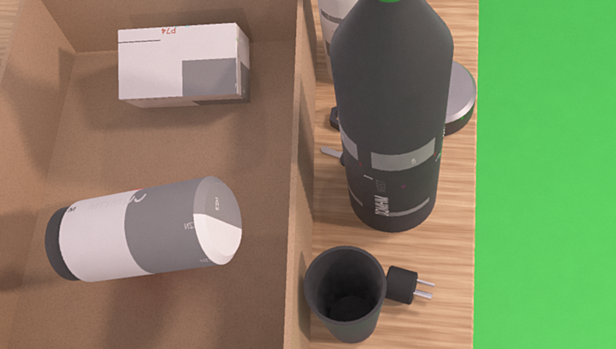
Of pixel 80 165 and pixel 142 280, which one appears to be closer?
pixel 142 280

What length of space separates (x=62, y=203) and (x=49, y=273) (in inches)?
3.09

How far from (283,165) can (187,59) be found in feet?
0.49

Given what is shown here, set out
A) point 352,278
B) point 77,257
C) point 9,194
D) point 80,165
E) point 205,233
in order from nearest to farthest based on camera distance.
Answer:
point 205,233, point 77,257, point 352,278, point 9,194, point 80,165

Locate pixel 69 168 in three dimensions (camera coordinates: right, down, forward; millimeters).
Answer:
(-263, -7, 734)

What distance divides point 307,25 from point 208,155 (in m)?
0.17

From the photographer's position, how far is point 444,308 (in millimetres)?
616

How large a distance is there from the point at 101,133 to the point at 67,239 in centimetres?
23.9

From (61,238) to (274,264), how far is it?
20.5 centimetres

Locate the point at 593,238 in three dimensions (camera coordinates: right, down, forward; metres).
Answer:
(0.638, 0.142, 1.488)

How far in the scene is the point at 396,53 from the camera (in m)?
0.43

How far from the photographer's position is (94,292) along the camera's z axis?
26.02 inches

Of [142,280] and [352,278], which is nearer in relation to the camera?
[352,278]

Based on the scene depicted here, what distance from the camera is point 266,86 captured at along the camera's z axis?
0.76 meters

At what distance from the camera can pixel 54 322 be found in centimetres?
65.1

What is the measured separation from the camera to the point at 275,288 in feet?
2.10

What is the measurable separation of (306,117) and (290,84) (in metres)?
0.12

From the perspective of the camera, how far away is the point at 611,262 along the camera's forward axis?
4.784 feet

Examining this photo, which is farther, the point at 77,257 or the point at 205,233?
the point at 77,257

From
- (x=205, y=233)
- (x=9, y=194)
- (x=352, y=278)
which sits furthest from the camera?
(x=9, y=194)

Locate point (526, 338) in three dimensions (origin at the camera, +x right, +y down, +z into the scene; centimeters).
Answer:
(45.9, 34.5, 140.3)

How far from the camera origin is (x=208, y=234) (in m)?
0.50

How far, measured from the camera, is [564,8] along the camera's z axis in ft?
5.90
